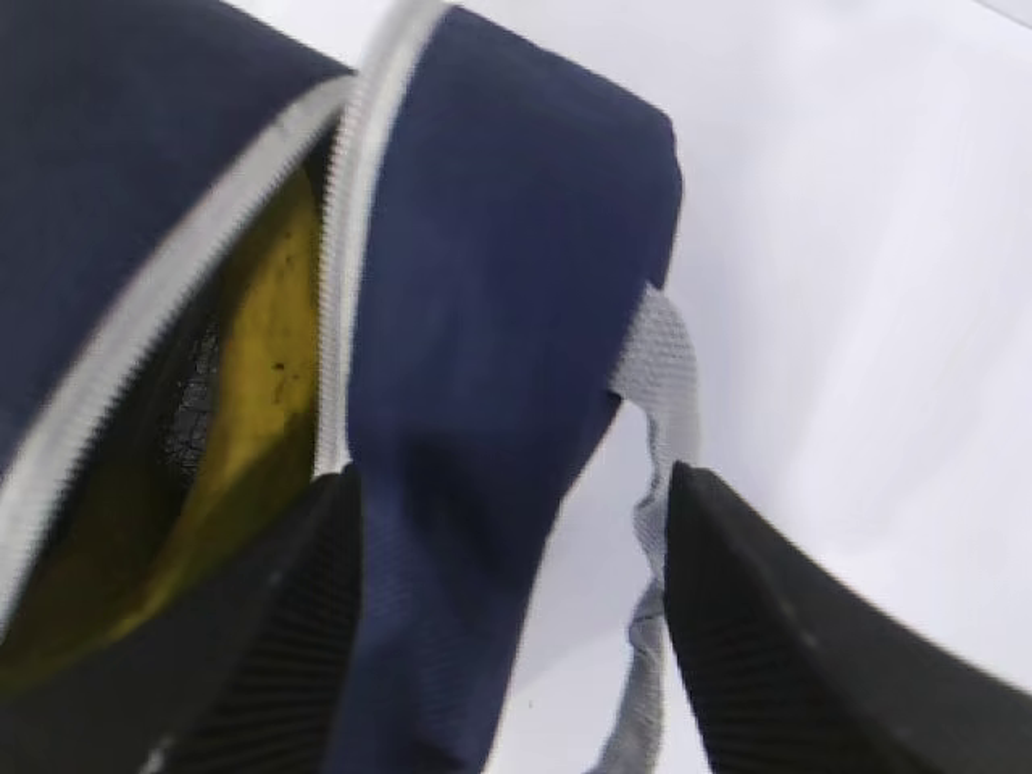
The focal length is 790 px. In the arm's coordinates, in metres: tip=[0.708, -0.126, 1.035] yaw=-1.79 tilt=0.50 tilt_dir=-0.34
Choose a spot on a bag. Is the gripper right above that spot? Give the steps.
Bag: pixel (255, 587)
Going straight down, the gripper lands at: (470, 452)
Error right in the image ≈ -0.029 m
Error up in the image ≈ -0.001 m
Image right, in the arm's axes = (cos(yaw), sin(yaw)) = (cos(-1.79), sin(-1.79)) = (-0.217, -0.976)
Image up, in the arm's axes = (-sin(yaw), cos(yaw)) = (0.976, -0.217)
Move = error right × image right + error up × image up = -0.029 × (-0.217, -0.976) + (-0.001) × (0.976, -0.217) = (0.005, 0.029) m
New position = tip + move = (0.708, -0.126) + (0.005, 0.029) = (0.713, -0.097) m
Distance to move = √(0.005² + 0.029²) = 0.029 m
Lined up (within 0.02 m)? 0.029 ≥ 0.02, so no
